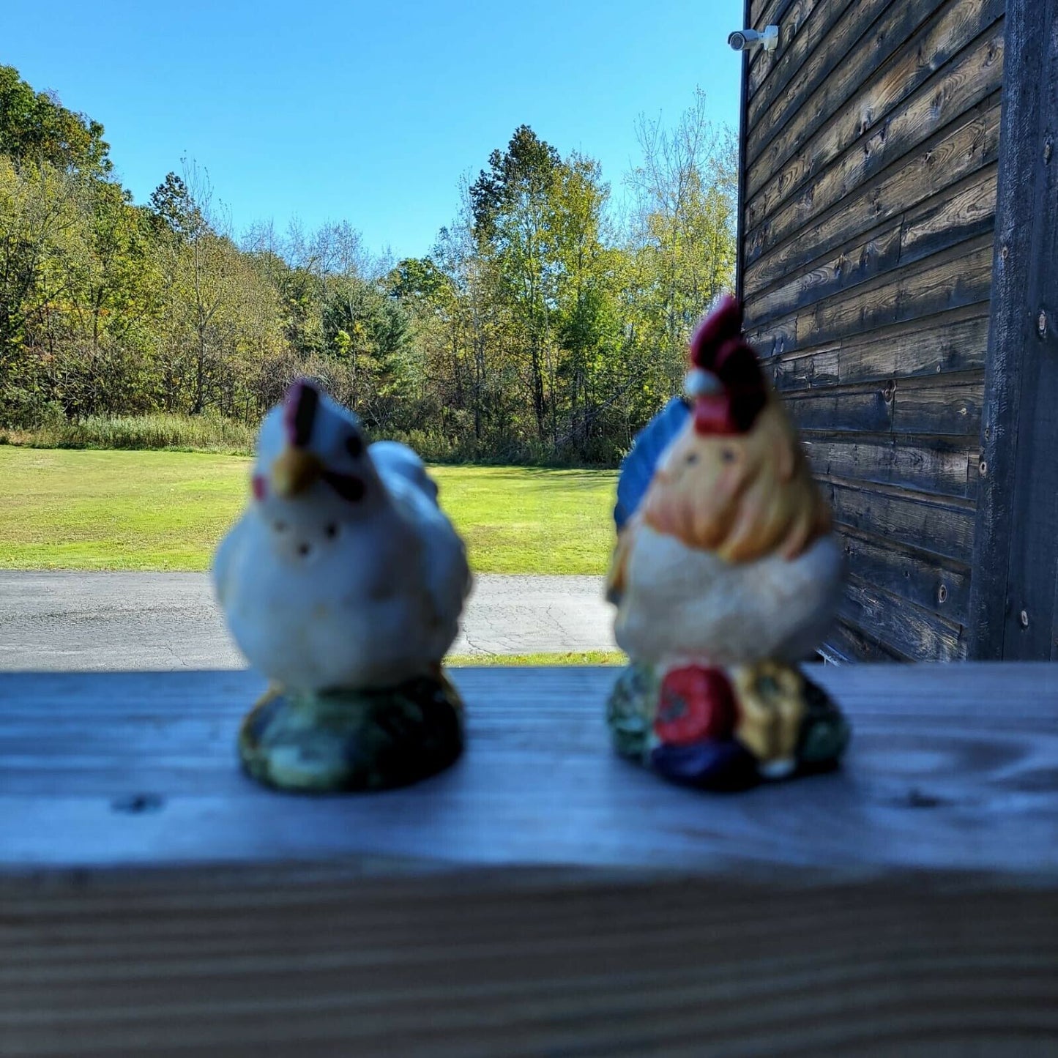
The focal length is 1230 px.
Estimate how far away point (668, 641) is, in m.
0.245
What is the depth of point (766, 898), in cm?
21.1
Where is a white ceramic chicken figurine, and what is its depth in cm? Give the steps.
Location: (722, 578)
Edges: (722, 302), (730, 781)
Size in the image = √((730 - 722)² + (781 - 302)²) = 479 px
Actual size ≈ 9.3 cm
Distance = focal length · actual size / size in the image = 1230 · 9.3 / 479 = 23.9 cm
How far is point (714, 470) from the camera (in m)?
0.234
